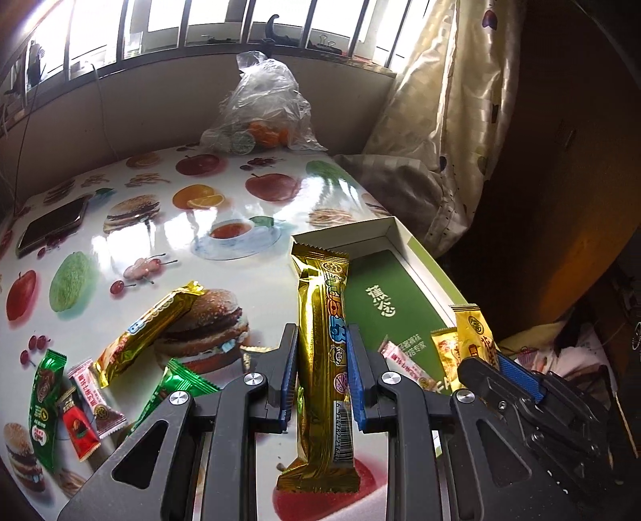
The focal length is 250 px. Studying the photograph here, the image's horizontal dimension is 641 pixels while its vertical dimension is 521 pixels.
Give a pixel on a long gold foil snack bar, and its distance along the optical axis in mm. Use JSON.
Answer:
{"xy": [323, 341], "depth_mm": 104}

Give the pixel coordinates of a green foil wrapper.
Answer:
(44, 393)

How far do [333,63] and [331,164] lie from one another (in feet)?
1.047

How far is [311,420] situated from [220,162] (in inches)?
17.00

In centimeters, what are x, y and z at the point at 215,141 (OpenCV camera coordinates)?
(-19.3, -23.9, 38.8)

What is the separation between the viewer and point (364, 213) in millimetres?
358

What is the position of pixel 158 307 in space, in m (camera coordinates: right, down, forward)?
(-0.140, 0.033, 0.180)

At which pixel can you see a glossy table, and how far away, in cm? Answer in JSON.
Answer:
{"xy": [168, 241], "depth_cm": 25.6}

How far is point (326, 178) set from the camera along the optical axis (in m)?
0.410

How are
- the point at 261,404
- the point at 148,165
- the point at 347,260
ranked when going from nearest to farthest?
the point at 261,404 → the point at 347,260 → the point at 148,165

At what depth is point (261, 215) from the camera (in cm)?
31.5

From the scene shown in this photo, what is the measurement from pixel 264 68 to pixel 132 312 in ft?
1.339

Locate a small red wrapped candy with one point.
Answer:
(80,431)

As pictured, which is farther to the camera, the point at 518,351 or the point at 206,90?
the point at 518,351

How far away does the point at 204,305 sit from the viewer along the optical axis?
21.7cm

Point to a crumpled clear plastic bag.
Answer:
[267,108]

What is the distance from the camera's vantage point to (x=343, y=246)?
300mm

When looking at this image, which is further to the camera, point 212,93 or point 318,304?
point 212,93

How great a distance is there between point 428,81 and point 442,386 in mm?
747

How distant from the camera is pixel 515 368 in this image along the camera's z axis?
111 mm

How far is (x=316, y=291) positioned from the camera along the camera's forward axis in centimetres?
12.1

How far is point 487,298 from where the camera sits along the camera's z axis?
813 millimetres
